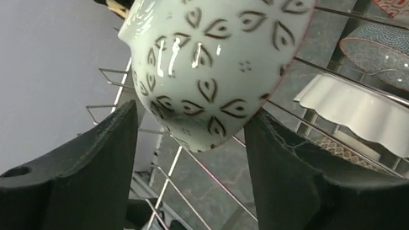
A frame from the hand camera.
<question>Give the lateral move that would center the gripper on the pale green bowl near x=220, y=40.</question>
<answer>1.1 cm to the right</answer>
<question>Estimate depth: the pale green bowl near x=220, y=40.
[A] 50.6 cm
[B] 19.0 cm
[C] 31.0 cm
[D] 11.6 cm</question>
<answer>D</answer>
